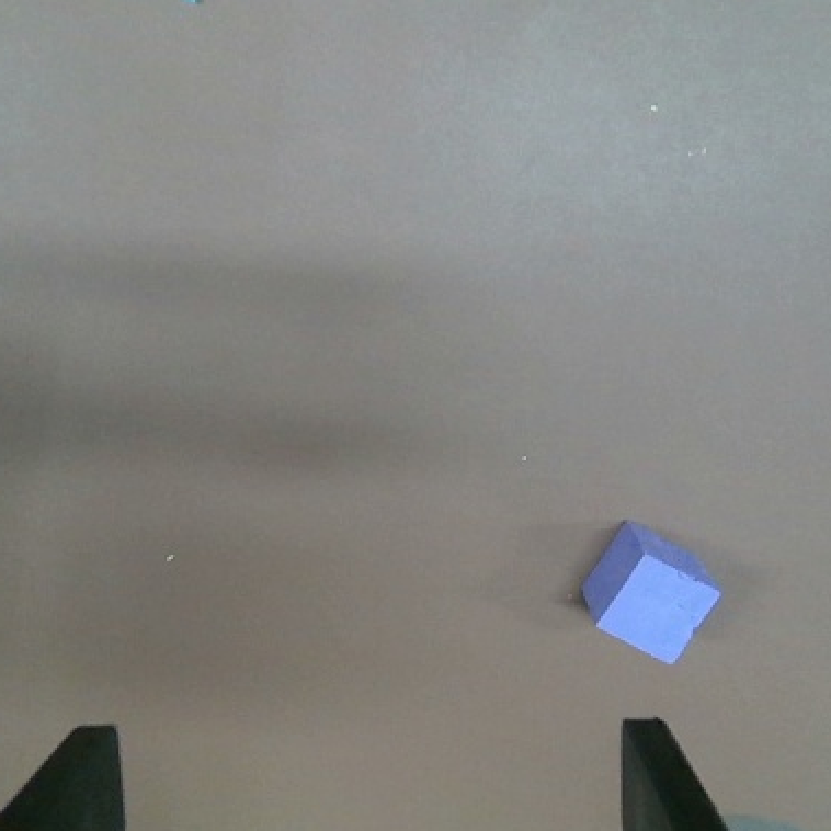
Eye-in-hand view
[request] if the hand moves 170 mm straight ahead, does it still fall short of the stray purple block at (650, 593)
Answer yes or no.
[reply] yes
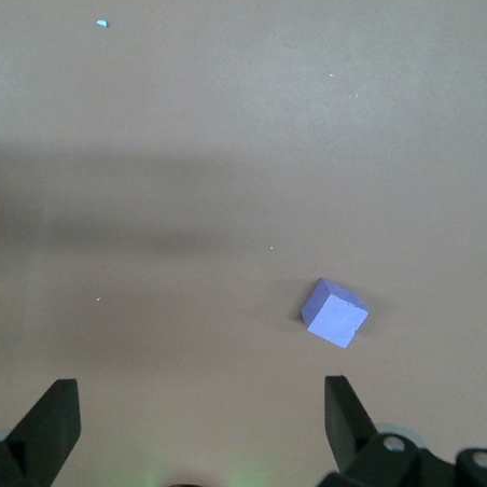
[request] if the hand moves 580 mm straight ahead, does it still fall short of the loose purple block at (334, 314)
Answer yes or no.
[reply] no
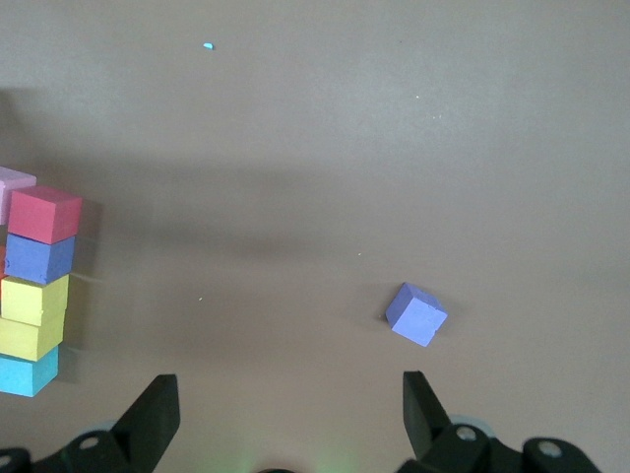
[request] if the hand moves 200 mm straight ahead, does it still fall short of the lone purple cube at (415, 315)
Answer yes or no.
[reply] yes
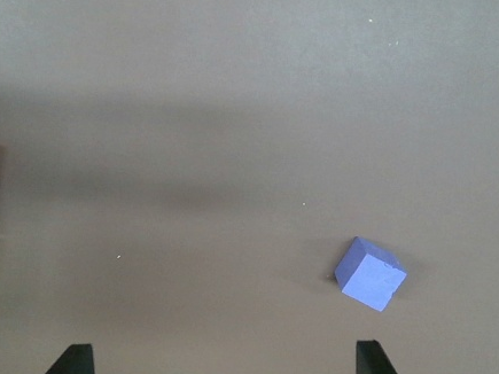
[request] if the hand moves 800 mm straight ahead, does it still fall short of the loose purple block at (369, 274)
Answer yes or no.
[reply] no
